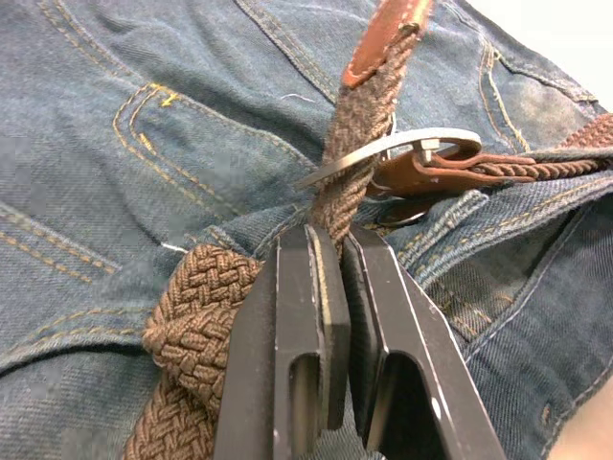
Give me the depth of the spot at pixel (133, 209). roughly 5.5 in
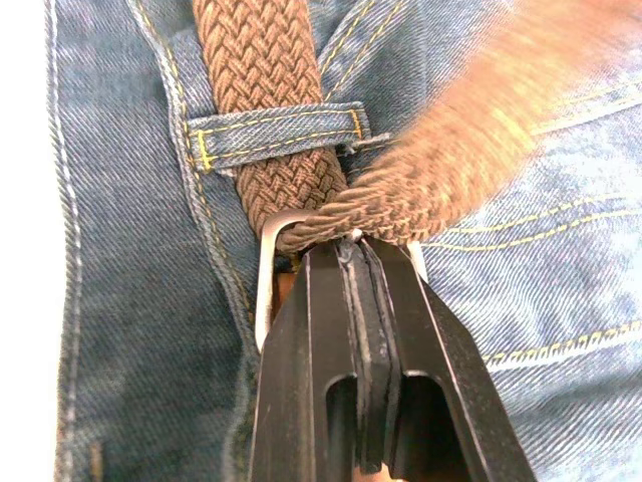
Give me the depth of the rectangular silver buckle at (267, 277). roughly 3.4 in
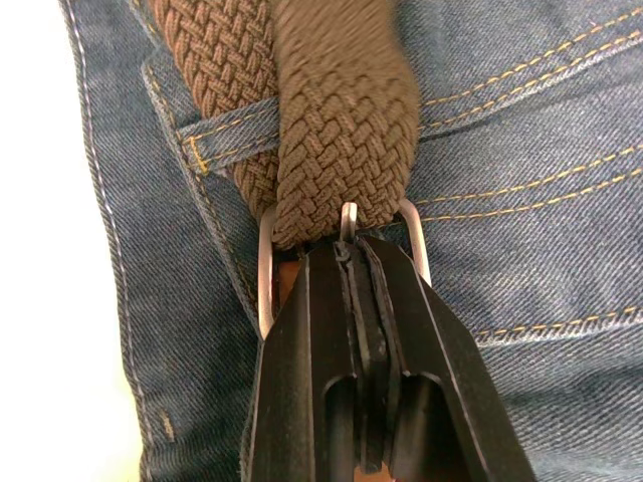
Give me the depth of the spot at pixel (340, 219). roughly 3.5 in
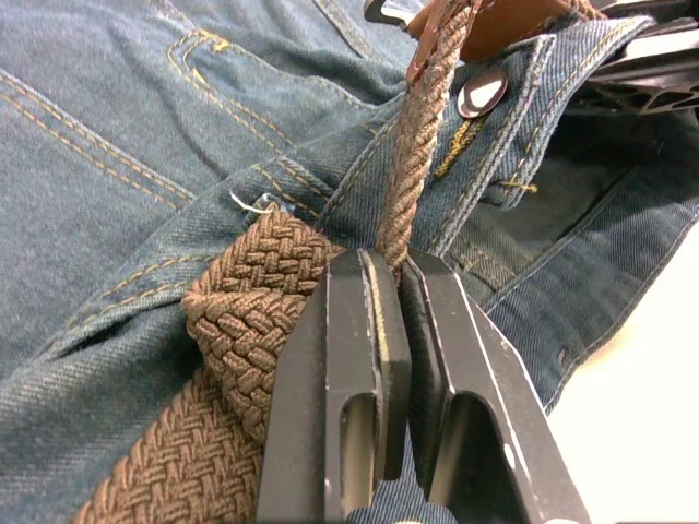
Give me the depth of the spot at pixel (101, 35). roughly 6.9 in
